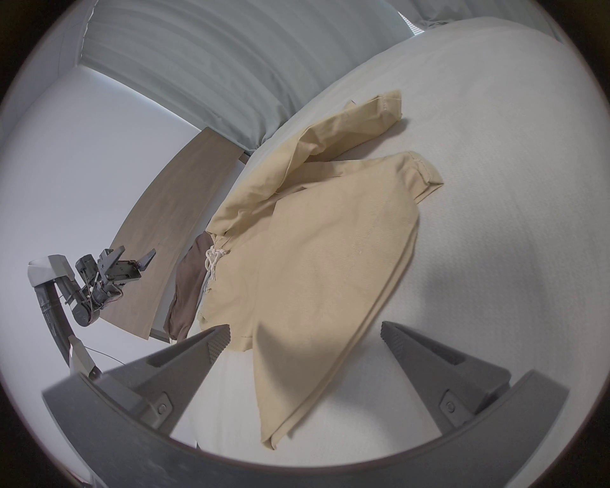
> Tell me the distance from the camera to the spot at pixel (401, 199).
a: 0.144 metres
b: 0.094 metres
c: 0.220 metres
d: 0.061 metres
b: 0.094 metres
> Tell me the distance from the camera to the spot at pixel (209, 154).
a: 0.610 metres
b: 1.046 metres
b: 1.046 metres
> Tell me the distance from the camera to the spot at pixel (421, 130).
a: 0.184 metres
b: 0.506 metres
c: 0.111 metres
d: 0.305 metres
c: 0.111 metres
> Tell me the distance from the camera to the spot at pixel (427, 263).
a: 0.268 metres
b: 0.143 metres
c: 0.076 metres
c: 0.076 metres
> Tell me the distance from the camera to the spot at pixel (437, 204).
a: 0.222 metres
b: 0.083 metres
c: 0.135 metres
b: 0.083 metres
> Tell me the distance from the camera to the spot at pixel (366, 282).
a: 0.127 metres
b: 0.090 metres
b: 0.090 metres
